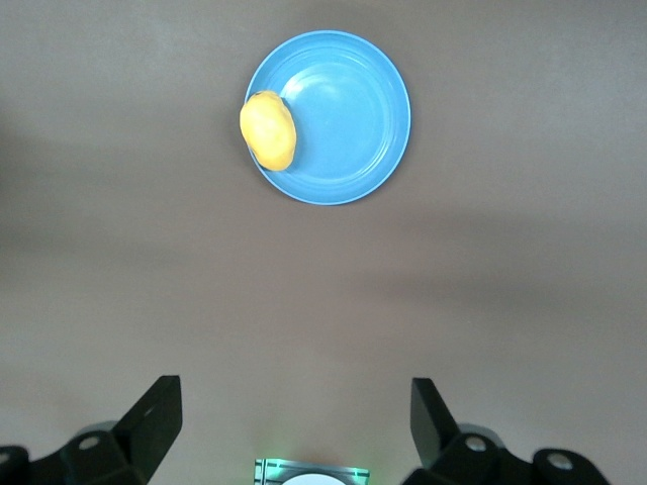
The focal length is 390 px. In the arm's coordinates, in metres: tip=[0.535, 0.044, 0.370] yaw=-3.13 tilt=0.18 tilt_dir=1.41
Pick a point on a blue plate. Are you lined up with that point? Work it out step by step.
Blue plate: at (342, 90)
Going straight down, the gripper lands at: (323, 207)
Error right in the picture: about 0.024 m
Error up in the picture: about 0.146 m
Picture right, in the arm's axes = (cos(yaw), sin(yaw)) = (cos(-3.13), sin(-3.13)) = (-1.000, -0.012)
Picture up, in the arm's axes = (-sin(yaw), cos(yaw)) = (0.012, -1.000)
Move = error right * picture right + error up * picture up = 0.024 * (-1.000, -0.012) + 0.146 * (0.012, -1.000) = (-0.022, -0.146) m
Goal = tip + move = (0.535, 0.044) + (-0.022, -0.146) = (0.513, -0.102) m
Length of the move = sqrt((-0.022)^2 + (-0.146)^2) = 0.148 m
Lined up (within 0.02 m)? 0.148 >= 0.02, so no
